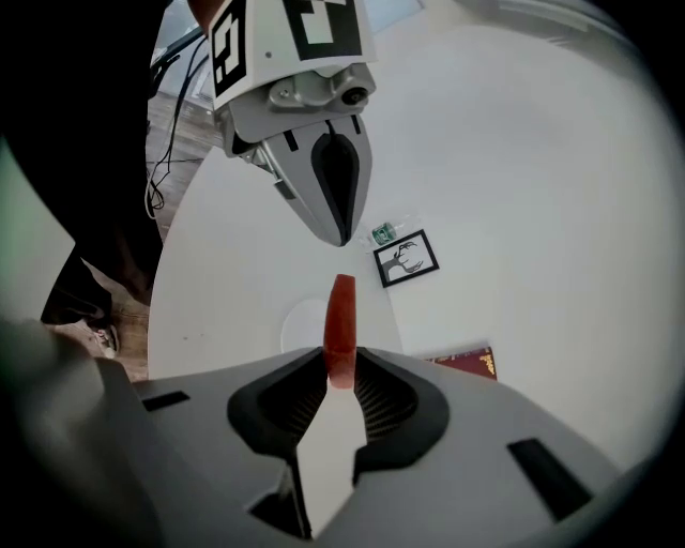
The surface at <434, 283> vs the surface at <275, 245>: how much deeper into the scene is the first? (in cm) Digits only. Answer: 21
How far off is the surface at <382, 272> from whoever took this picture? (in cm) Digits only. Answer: 59
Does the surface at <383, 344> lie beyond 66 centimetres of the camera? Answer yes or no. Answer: no
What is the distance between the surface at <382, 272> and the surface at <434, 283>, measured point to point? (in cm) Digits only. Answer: 18
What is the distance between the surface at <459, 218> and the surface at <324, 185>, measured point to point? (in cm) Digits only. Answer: 54
